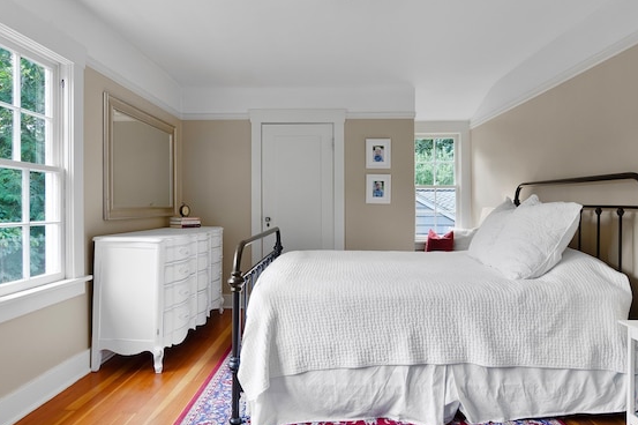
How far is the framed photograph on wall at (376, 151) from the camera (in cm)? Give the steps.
Edge pixels: (378, 138), (378, 169)
Physical size ≈ 32.8 cm
Size in pixels = 169 − 138 = 31 px
Focal length ≈ 390 px
Depth = focal length × physical size / size in pixels = 390 × 32.8 / 31 = 412.6 cm
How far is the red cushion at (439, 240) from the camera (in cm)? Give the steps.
Edge pixels: (425, 242), (454, 241)
Physical size ≈ 32.4 cm
Size in pixels = √((454 − 425)² + (242 − 241)²) = 29 px
Depth = focal length × physical size / size in pixels = 390 × 32.4 / 29 = 435.7 cm
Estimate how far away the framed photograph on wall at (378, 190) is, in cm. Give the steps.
Edge pixels: (378, 174), (378, 204)
Physical size ≈ 31.9 cm
Size in pixels = 204 − 174 = 30 px
Depth = focal length × physical size / size in pixels = 390 × 31.9 / 30 = 414.7 cm
